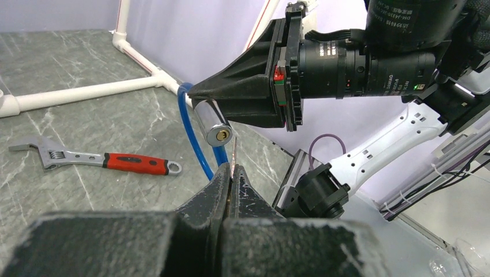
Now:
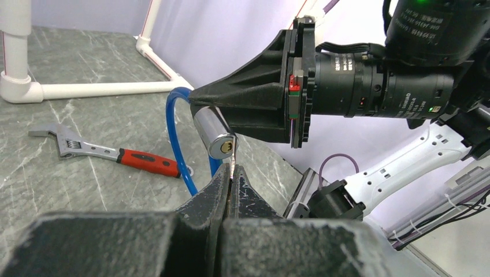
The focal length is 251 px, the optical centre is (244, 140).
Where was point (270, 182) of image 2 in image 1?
[260, 168]
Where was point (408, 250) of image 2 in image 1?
[400, 219]
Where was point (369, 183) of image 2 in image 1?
[353, 164]
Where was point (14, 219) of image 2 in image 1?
[5, 236]
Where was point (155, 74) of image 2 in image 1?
[135, 70]
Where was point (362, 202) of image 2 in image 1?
[346, 184]
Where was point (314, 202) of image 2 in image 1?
[301, 186]
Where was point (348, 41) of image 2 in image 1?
[327, 19]
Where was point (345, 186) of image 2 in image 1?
[330, 169]
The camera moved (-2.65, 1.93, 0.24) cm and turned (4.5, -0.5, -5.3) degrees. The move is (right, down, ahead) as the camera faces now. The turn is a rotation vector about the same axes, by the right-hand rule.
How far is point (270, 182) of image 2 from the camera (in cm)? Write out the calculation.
Same point in image 1: (260, 168)
Lens distortion: small
With the camera's turn undone = (260, 168) rotated by (-4.5, 0.5, 5.3) degrees = (259, 190)
Shift in x = 259 - 270 = -11 px
Pixels from centre = 259 - 244 = 15 px
Depth = (focal length × move right - pixels from centre × move ahead) / shift = (251 × (-2.65) - 15 × 0.24) / (-11) = (-665.15 - 3.6) / (-11) = -668.75 / (-11) = 60.8 cm
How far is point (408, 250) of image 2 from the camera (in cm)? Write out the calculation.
Same point in image 1: (400, 219)
Lens distortion: small
With the camera's turn undone = (400, 219) rotated by (-4.5, 0.5, 5.3) degrees = (399, 257)
Shift in x = 399 - 408 = -9 px, too small to triangulate
Estimated depth ≈ 69.9 cm
